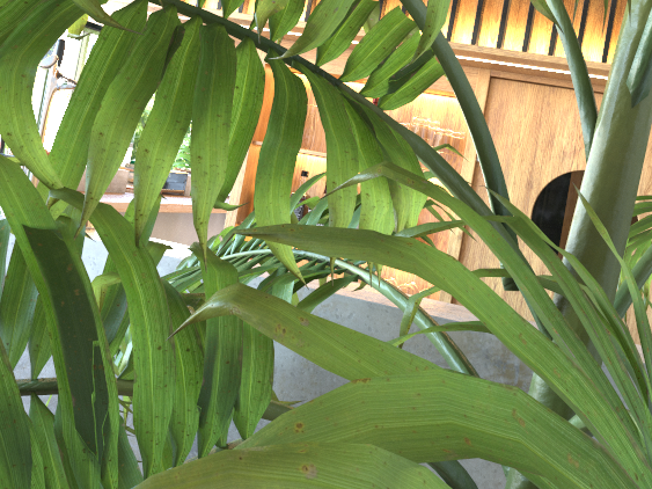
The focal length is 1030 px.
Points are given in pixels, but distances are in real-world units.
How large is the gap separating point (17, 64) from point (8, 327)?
41 cm

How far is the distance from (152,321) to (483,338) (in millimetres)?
1636

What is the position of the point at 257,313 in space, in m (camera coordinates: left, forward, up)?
(0.03, 0.47, -0.03)

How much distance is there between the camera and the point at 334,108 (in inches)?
41.5

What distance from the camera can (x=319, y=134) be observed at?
15.9 ft

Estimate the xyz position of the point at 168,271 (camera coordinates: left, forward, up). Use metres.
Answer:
(0.41, 2.70, -0.07)

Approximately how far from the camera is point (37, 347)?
48.4 inches

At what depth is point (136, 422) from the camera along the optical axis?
868mm

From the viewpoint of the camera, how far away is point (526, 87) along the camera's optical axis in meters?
4.40

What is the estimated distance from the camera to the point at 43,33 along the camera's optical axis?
37.7 inches

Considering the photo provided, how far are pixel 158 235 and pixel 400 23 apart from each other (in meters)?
6.30

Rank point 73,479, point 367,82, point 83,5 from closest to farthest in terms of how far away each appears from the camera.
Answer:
point 83,5, point 73,479, point 367,82

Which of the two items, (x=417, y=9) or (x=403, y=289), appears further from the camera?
(x=403, y=289)

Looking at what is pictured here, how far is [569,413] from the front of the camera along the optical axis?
1310mm

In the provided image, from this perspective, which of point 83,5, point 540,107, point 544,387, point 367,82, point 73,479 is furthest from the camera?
point 540,107

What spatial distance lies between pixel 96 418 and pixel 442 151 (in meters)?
3.80

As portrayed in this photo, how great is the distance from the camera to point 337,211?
0.96 meters

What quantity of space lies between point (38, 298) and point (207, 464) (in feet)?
3.19

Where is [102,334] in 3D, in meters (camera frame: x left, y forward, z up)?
(0.18, 0.86, -0.07)

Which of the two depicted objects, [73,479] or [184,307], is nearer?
[184,307]

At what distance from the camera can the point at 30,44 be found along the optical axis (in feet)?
3.08

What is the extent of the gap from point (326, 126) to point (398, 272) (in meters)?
3.83

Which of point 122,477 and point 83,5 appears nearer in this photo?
point 83,5
